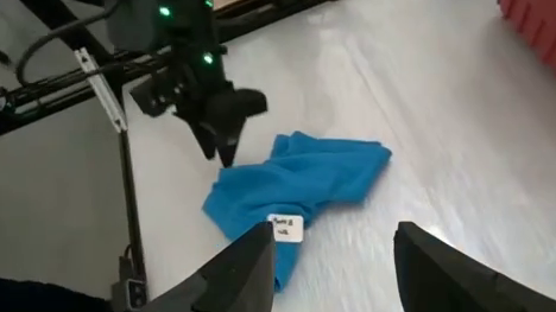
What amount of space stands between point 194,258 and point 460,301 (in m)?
0.575

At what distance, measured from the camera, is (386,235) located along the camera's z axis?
510 millimetres

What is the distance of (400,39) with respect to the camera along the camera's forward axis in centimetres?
65.1

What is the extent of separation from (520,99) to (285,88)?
36.2 cm

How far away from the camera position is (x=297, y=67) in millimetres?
678

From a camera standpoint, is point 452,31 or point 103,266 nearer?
point 452,31

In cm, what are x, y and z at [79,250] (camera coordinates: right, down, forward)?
(-94.3, 45.3, 184.4)

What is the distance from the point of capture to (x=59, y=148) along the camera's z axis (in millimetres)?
2172

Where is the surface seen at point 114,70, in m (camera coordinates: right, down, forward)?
(-0.323, -0.169, 0.787)

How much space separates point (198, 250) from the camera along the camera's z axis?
0.605 metres

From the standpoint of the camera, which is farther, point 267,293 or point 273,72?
point 273,72

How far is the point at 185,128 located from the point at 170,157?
0.198 feet

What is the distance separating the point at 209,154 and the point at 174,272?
210 millimetres

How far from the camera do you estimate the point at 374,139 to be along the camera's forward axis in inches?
22.79

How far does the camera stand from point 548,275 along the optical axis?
0.440 meters

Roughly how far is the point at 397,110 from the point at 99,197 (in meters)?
1.759

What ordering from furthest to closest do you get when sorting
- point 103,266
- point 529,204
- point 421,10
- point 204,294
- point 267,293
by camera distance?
point 103,266 → point 421,10 → point 529,204 → point 267,293 → point 204,294

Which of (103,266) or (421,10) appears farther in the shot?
(103,266)

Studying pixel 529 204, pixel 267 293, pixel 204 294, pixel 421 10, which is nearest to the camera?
pixel 204 294

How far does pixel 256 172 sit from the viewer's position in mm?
562

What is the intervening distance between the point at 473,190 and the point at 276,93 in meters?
0.347

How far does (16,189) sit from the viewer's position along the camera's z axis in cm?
211.7

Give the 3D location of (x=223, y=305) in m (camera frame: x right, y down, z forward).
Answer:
(-0.009, 0.024, 0.061)
